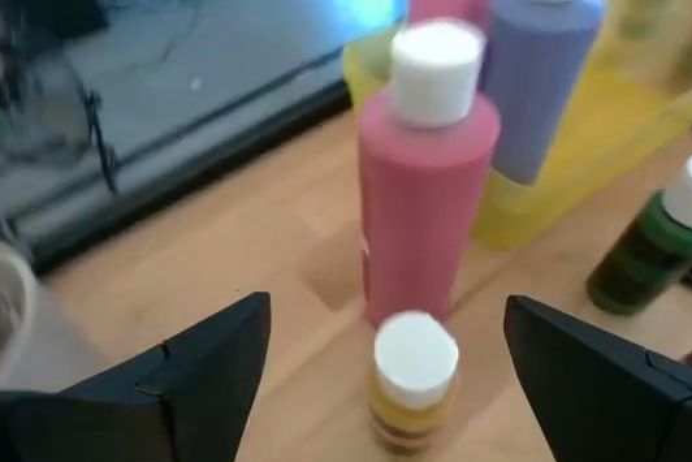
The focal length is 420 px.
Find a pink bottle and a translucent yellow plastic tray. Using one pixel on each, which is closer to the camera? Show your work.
Pink bottle: pixel (428, 121), depth ≈ 13.4 cm
Translucent yellow plastic tray: pixel (651, 85), depth ≈ 36.4 cm
Comparison: 13.4 < 36.4
Closer: pink bottle
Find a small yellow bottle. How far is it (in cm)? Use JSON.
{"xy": [414, 388], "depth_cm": 12.9}
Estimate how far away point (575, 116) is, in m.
0.35
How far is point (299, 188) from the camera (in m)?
0.32
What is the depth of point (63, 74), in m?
1.33
